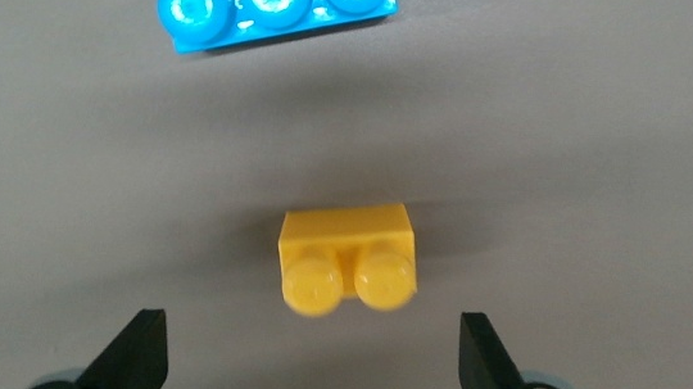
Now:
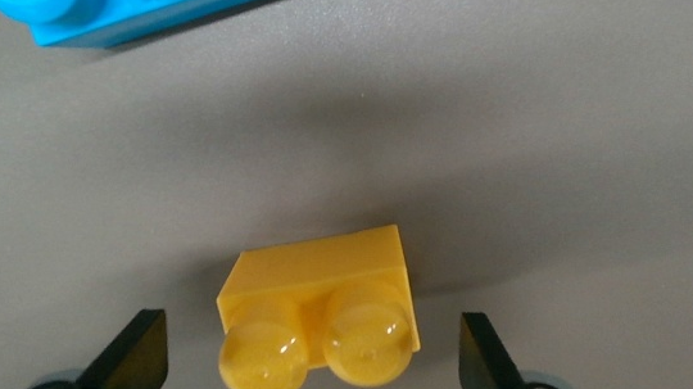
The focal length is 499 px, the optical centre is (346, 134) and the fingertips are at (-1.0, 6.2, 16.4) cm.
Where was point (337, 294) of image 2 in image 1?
[364, 247]
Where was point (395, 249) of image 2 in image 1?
[404, 221]
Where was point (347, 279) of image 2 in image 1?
[370, 237]
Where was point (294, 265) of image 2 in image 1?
[330, 224]
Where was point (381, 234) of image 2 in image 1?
[394, 209]
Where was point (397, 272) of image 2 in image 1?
[406, 236]
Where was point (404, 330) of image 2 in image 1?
[411, 275]
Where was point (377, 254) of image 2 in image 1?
[391, 222]
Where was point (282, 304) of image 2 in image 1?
[325, 250]
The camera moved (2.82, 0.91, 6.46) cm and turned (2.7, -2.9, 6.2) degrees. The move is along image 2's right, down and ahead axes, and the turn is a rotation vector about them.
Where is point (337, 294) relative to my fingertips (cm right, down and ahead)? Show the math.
Match in image 1: (364, 247)
Lens distortion: small
Without the rotation = (364, 247) rotated by (-2.7, 2.9, -6.2) degrees = (403, 268)
Parallax in x = 403 − 337 = 66 px
Pixels from centre = 403 − 346 = 57 px
Depth = (focal length × move right − pixels from centre × move ahead) ÷ parallax = (499 × 2.82 − 57 × 6.46) ÷ 66 = (1407.18 − 368.22) ÷ 66 = 1038.96 ÷ 66 = 15.7 cm
Right of the camera = (x − centre x) × depth ÷ focal length = (337 − 346) × 15.7 ÷ 499 = -0.3 cm
Down from the camera = (y − centre y) × depth ÷ focal length = (294 − 134) × 15.7 ÷ 499 = 5.0 cm
Offset = (right, down, depth) − fingertips = (-0.3, 5.0, 15.7) − (-1.0, 6.2, 16.4) = (0.7, -1.2, -0.7) cm
If I closed now, would that point be between the fingertips? maybe
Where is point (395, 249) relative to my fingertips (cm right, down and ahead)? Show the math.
Match in image 1: (404, 221)
Lens distortion: small
Without the rotation = (404, 221) rotated by (-2.7, 2.9, -6.2) degrees = (441, 238)
Parallax in x = 441 − 395 = 46 px
Pixels from centre = 441 − 346 = 95 px
Depth = (focal length × move right − pixels from centre × move ahead) ÷ parallax = (499 × 2.82 − 95 × 6.46) ÷ 46 = (1407.18 − 613.7) ÷ 46 = 793.48 ÷ 46 = 17.2 cm
Right of the camera = (x − centre x) × depth ÷ focal length = (395 − 346) × 17.2 ÷ 499 = 1.7 cm
Down from the camera = (y − centre y) × depth ÷ focal length = (249 − 134) × 17.2 ÷ 499 = 4.0 cm
Offset = (right, down, depth) − fingertips = (1.7, 4.0, 17.2) − (-1.0, 6.2, 16.4) = (2.7, -2.2, 0.8) cm
If I closed now, would that point be between the fingertips? no
